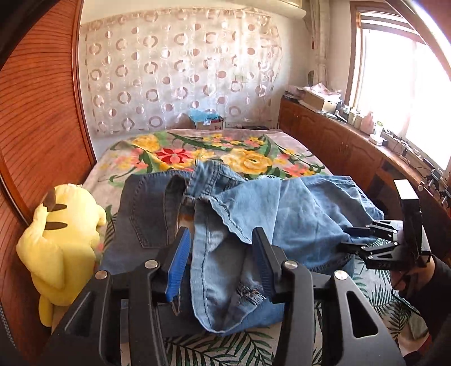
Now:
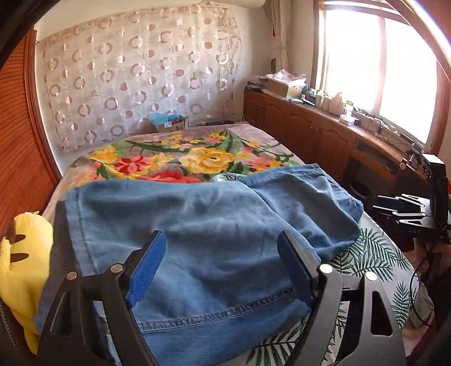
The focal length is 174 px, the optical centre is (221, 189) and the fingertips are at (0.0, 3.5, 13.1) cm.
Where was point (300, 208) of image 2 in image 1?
[337, 208]
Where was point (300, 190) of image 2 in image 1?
[337, 195]
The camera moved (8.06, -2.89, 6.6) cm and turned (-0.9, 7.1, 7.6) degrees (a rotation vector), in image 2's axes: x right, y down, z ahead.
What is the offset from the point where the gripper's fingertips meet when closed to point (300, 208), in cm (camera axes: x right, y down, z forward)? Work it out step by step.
Same point in image 1: (337, 208)
Lens distortion: significant, but it mostly cancels in the depth
Corrected for the turn = (337, 208) rotated by (0.9, -7.1, -7.6) degrees = (309, 191)
Parallax in y = 191 − 208 = -17 px
Pixels from centre = 191 − 189 = 2 px
Depth = (focal length × move down − pixels from centre × move ahead) ÷ parallax = (174 × (-2.89) − 2 × 6.6) ÷ (-17) = (-502.86 − 13.2) ÷ (-17) = -516.06 ÷ (-17) = 30.4 cm
Right of the camera ≈ 14.9 cm
Down from the camera ≈ 3.6 cm
From the fingertips = (right, down, depth) − fingertips = (14.9, 3.6, 30.4) − (0.0, 3.5, 13.1) = (14.9, 0.1, 17.3) cm
Would the fingertips close on that exact spot? no
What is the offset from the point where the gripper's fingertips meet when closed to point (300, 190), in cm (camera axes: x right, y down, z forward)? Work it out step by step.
Same point in image 1: (337, 195)
Lens distortion: too large to triangulate
Depth ≈ 33.8 cm
Right of the camera ≈ 16.6 cm
Down from the camera ≈ 0.2 cm
From the fingertips = (right, down, depth) − fingertips = (16.6, 0.2, 33.8) − (0.0, 3.5, 13.1) = (16.6, -3.3, 20.7) cm
Would the fingertips close on that exact spot? no
